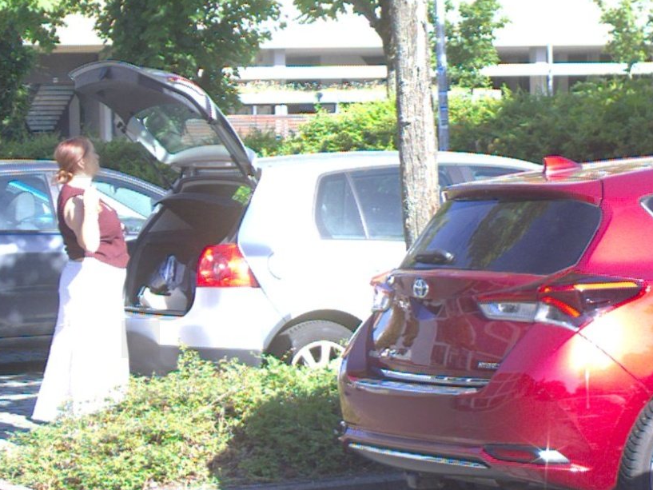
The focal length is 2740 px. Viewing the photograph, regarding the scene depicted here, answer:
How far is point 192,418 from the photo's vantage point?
12485 millimetres

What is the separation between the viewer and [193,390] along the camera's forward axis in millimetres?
12557

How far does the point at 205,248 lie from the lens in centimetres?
1537

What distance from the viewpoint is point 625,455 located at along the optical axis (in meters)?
9.70

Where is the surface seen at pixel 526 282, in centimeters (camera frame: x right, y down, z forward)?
(73, 14, 1008)

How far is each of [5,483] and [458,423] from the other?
352cm

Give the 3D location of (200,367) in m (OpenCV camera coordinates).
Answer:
(-0.67, 0.65, 14.53)

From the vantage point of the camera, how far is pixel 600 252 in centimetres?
1011

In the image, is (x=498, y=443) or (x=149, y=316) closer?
(x=498, y=443)

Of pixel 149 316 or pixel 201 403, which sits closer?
pixel 201 403

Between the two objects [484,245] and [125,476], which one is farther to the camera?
[125,476]

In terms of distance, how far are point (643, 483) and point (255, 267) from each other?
4.90 meters

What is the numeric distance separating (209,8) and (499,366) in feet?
98.8

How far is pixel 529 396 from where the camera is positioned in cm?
971

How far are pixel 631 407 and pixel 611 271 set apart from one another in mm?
520

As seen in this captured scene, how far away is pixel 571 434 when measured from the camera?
9.68 meters

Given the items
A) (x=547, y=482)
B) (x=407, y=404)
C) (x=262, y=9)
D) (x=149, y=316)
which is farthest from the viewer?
(x=262, y=9)

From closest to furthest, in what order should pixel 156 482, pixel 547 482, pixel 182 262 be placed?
pixel 547 482
pixel 156 482
pixel 182 262

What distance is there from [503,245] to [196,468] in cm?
226

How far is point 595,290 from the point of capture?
9889 mm

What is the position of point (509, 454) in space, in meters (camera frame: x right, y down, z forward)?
(0.65, 0.74, 9.81)

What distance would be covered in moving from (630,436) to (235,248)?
495 cm

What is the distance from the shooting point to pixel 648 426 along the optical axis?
9.71 m
